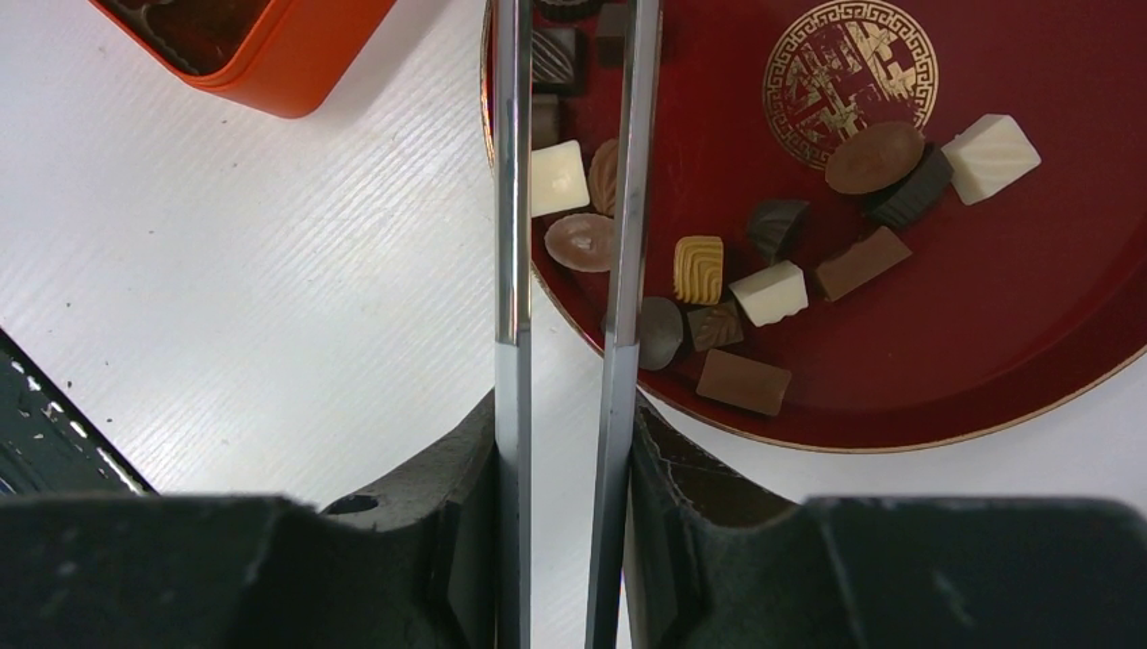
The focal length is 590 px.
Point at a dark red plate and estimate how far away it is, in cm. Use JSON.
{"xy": [1001, 321], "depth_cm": 24.9}
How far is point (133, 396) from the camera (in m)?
0.307
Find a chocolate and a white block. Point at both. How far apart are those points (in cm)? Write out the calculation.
Chocolate: pixel (747, 384), depth ~ 24.9 cm
White block: pixel (993, 154), depth ~ 22.5 cm
Gap in the image plane ~ 12.8 cm
Depth gap = 24.9 - 22.5 = 2.4 cm
Distance = sqrt(gap in the image plane**2 + depth gap**2) = sqrt(12.8**2 + 2.4**2) = 13.0 cm
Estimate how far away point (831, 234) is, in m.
0.249
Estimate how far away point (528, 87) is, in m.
0.092
